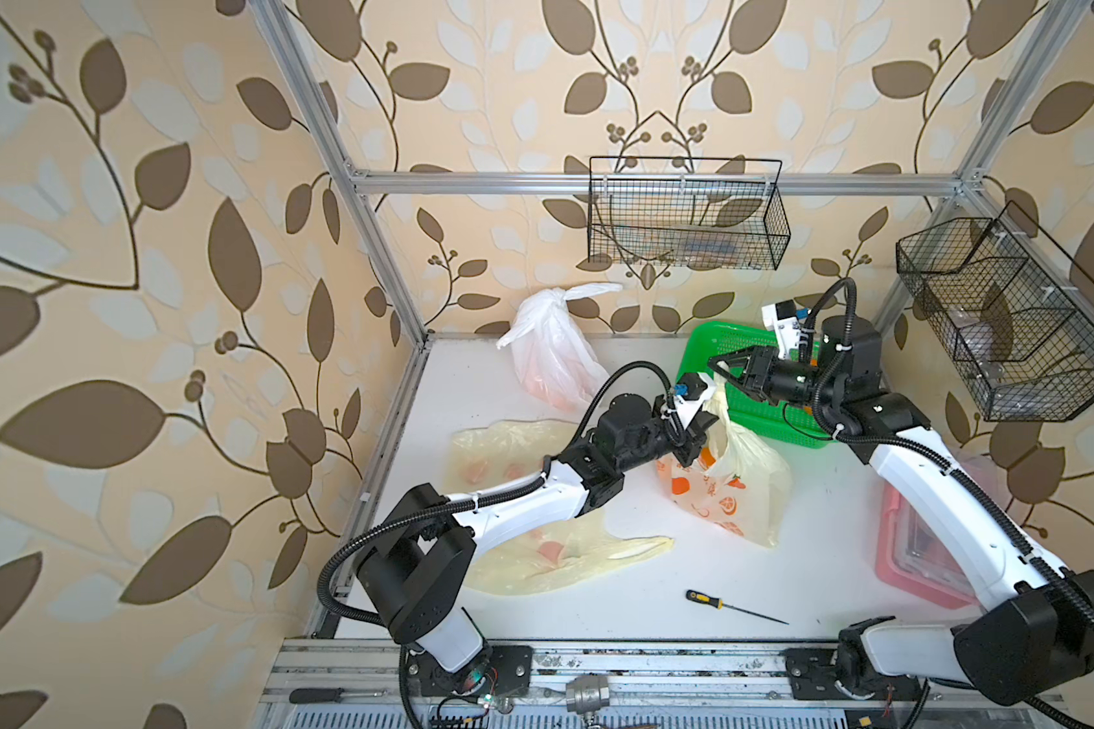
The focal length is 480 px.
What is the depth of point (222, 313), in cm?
66.7
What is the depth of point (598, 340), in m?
1.234
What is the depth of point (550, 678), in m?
0.757
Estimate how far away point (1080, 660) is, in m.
0.423
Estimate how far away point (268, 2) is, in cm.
71.4
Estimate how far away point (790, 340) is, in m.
0.678
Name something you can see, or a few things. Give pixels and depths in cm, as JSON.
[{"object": "white plastic bag", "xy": [558, 366], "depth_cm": 100.2}, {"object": "yellow black screwdriver", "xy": [701, 597], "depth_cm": 82.1}, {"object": "black handled tool on rail", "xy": [322, 695], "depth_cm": 71.8}, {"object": "metal cylinder fitting", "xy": [587, 693], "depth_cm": 70.0}]
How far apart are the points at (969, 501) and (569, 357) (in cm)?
72.7
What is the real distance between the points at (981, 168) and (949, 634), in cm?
84.3
